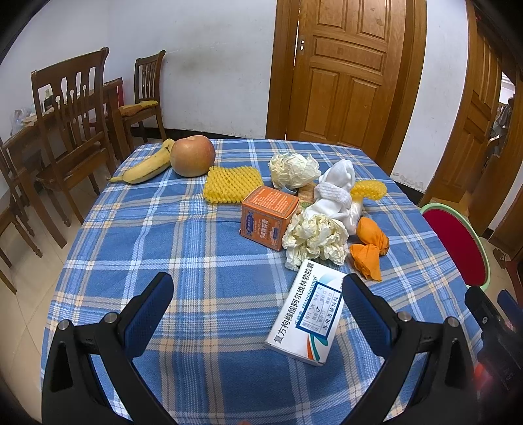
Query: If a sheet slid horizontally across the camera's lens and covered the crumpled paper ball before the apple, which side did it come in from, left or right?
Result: Right.
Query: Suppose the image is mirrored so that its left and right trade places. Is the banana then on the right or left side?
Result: Right.
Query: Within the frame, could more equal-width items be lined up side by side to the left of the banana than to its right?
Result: No.
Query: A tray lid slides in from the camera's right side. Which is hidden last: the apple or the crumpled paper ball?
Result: The apple.
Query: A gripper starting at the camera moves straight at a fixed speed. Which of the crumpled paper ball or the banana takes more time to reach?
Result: The banana.
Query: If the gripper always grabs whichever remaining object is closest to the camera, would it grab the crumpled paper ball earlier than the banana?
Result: Yes.
